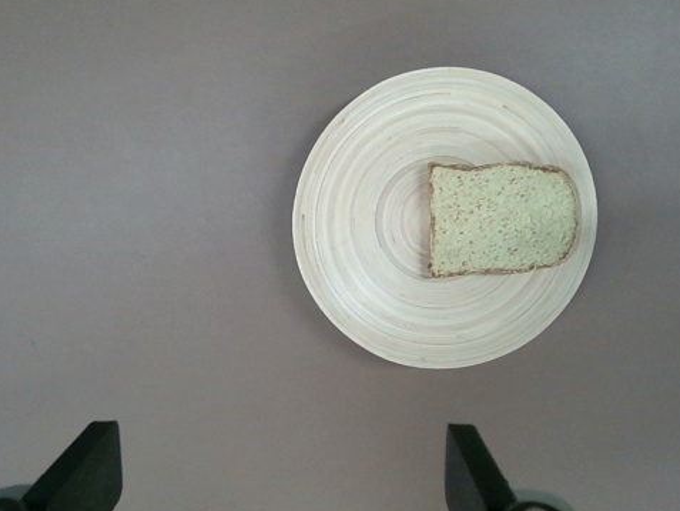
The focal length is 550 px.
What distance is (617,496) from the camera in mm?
641

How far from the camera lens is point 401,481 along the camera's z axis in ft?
2.108

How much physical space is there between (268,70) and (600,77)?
0.345 m

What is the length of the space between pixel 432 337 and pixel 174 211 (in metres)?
0.311

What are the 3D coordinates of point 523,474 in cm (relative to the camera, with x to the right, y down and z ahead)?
(21.0, 25.0, 64.0)

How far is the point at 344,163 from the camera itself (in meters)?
0.565

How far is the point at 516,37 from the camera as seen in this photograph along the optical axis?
570 millimetres

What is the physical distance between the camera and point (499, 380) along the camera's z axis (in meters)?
0.626

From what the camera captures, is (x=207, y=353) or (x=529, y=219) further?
(x=207, y=353)

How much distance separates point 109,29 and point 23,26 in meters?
0.094

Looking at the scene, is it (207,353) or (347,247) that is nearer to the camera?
(347,247)

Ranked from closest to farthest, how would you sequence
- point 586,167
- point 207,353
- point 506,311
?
point 586,167 < point 506,311 < point 207,353

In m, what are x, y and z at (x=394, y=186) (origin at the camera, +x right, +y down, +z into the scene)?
(0.057, -0.073, 0.583)

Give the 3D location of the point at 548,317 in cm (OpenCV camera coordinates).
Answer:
(21.3, 6.3, 57.4)

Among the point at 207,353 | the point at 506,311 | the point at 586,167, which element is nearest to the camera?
the point at 586,167

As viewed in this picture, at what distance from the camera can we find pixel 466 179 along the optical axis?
1.837 feet

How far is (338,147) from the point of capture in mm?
558

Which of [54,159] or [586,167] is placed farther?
[54,159]

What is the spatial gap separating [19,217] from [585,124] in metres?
0.622

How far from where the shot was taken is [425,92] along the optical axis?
0.546 meters

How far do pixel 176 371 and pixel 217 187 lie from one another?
0.215 m

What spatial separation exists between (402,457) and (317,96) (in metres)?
0.415

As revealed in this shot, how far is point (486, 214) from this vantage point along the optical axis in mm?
562
